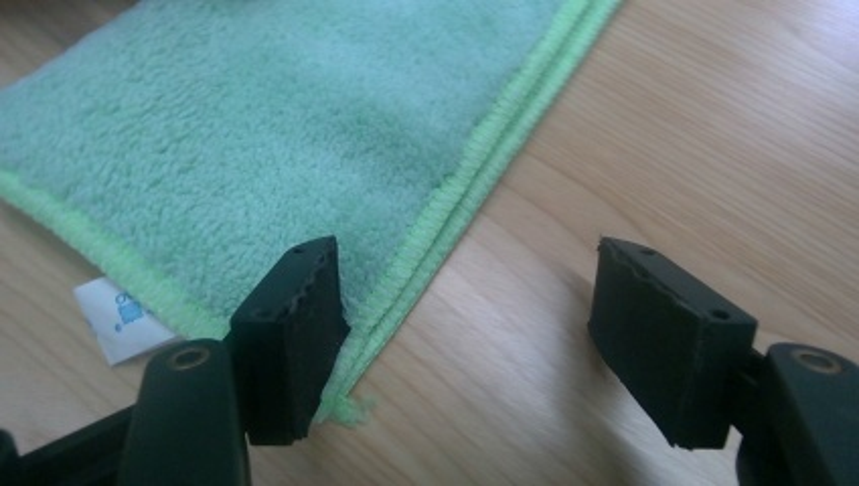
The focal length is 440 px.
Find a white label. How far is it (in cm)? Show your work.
Pixel: (130, 331)
Endpoints: (107, 279), (144, 350)
Size in pixels = sqrt((144 - 107)^2 + (350 - 279)^2) = 80 px
Actual size: about 1.9 cm
Distance = focal length * actual size / size in pixels = 440 * 1.9 / 80 = 10.4 cm
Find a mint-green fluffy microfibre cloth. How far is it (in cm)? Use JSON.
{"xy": [242, 126], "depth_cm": 11.5}
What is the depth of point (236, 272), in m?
0.097
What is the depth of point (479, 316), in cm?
10.9
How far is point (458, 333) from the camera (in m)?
0.108
